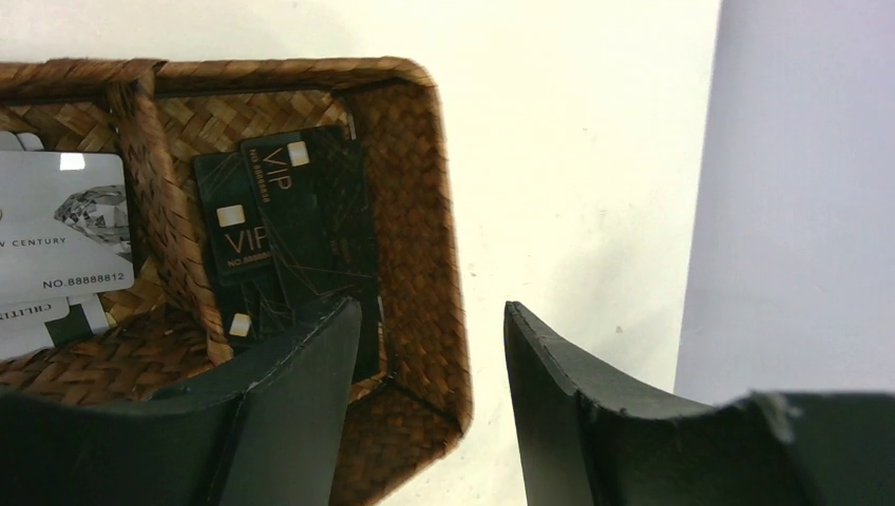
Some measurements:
(1) How far past the fingertips, in the pointing direction, is the dark card located at x=237, y=232? (Unit: m) Number only.
Solution: 0.061
(2) What lateral offset do the fingertips have to make up to be aligned with the dark card located at x=237, y=232? (Unit: m) Number only. Count right as positive.
Solution: -0.092
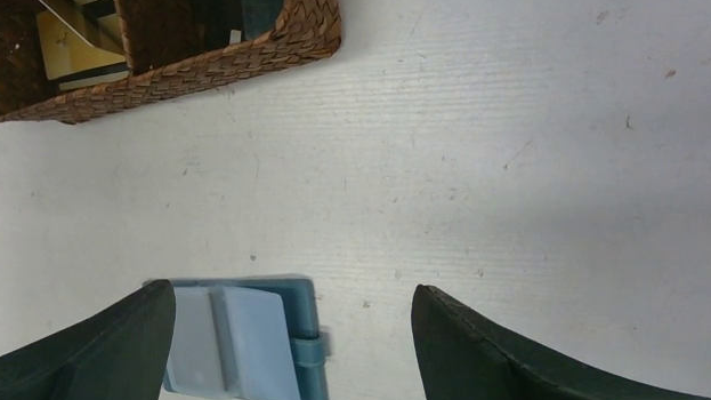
(3) How far past the fingertips, in the pointing direction, is the basket located at x=10, y=89? (Unit: m) Number only.
Solution: 0.246
(4) What lateral offset do the fingertips have to make up to be aligned with the basket located at x=10, y=89? (Unit: m) Number only. Use signs: + is right.
Solution: -0.221
